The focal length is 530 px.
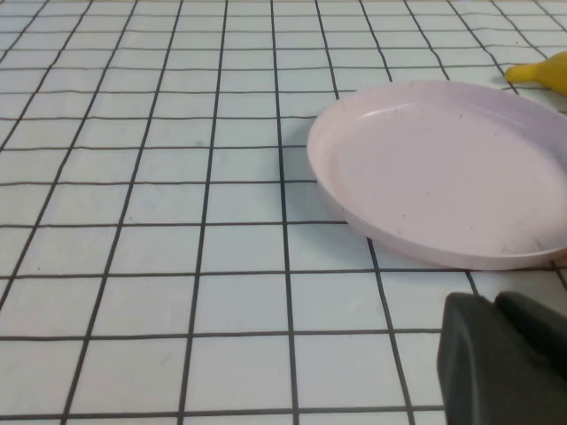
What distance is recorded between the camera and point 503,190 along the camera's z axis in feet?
1.074

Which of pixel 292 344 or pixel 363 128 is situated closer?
pixel 292 344

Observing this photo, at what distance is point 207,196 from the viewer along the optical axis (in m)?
0.330

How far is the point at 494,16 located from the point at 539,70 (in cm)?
14.0

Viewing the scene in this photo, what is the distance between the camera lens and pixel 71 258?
11.47 inches

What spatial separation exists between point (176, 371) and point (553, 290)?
188 millimetres

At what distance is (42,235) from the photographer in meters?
0.305

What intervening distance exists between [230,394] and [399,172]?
0.600ft

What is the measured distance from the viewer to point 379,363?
0.239m

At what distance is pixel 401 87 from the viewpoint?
1.285ft

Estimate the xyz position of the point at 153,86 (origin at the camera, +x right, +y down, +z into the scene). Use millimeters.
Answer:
(-103, -109, 438)

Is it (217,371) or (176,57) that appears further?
(176,57)

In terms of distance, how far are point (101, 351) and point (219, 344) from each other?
2.10 inches

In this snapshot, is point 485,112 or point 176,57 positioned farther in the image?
point 176,57

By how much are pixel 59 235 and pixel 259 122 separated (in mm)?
162

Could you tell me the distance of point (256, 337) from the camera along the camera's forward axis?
0.819 feet

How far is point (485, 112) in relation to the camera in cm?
38.7

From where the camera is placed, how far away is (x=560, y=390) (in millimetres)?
77

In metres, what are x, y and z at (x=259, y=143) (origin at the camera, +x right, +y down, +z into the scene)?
(-0.014, -0.053, 0.373)

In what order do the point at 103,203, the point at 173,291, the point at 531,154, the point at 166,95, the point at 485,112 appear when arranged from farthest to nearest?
the point at 166,95 → the point at 485,112 → the point at 531,154 → the point at 103,203 → the point at 173,291

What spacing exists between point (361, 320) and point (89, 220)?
0.168m

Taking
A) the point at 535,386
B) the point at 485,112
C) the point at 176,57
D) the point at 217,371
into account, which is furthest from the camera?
the point at 176,57

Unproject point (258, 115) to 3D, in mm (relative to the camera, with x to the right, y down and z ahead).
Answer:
(-16, -79, 402)
